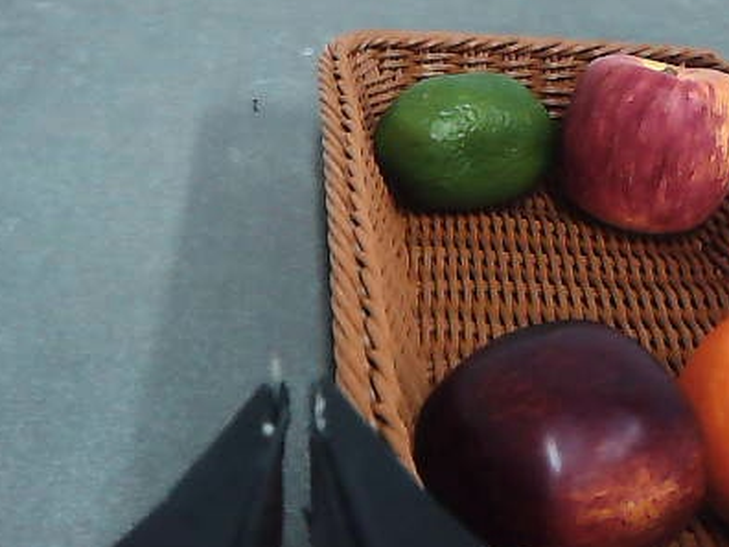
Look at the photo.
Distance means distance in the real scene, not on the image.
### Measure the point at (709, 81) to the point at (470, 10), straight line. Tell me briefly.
About 32.2 centimetres.

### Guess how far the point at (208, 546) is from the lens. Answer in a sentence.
The point at (208, 546) sits about 8.4 centimetres away.

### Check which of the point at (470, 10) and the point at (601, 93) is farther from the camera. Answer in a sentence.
The more distant is the point at (470, 10).

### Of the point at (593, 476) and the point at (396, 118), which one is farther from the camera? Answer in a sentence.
That would be the point at (396, 118).

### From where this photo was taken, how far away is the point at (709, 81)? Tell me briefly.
Close to 33.3 centimetres.

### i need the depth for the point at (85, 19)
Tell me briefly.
About 54.5 centimetres from the camera.

